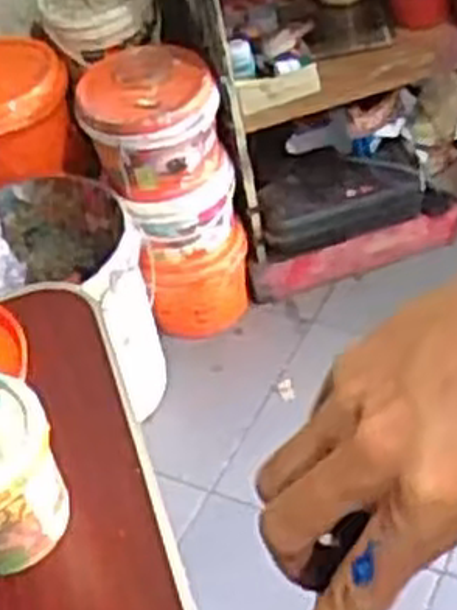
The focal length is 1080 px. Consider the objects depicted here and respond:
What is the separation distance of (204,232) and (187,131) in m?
0.22

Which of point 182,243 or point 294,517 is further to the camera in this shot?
point 182,243

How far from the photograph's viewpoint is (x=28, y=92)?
174.1 centimetres

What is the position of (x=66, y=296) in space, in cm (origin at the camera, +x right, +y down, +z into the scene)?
(-16.9, -0.9, 113.7)

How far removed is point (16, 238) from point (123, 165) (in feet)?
0.96

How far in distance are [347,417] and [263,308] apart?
1.64 m

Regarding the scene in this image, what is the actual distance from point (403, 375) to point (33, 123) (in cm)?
148.5

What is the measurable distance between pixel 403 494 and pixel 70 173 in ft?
5.22

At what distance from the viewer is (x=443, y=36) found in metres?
1.89

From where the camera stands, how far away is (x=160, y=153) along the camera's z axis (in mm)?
1703

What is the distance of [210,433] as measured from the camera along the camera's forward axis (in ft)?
6.29

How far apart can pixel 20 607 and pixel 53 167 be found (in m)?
1.09

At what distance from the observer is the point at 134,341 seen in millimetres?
1793

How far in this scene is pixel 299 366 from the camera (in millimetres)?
1908

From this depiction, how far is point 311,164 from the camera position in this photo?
188.5cm

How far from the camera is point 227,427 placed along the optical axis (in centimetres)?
193.3

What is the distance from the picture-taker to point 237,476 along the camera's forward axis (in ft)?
5.87

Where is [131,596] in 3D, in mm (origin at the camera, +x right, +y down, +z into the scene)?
(-79, 239, 898)

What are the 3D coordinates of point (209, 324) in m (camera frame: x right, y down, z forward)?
(-0.035, 0.035, 1.988)
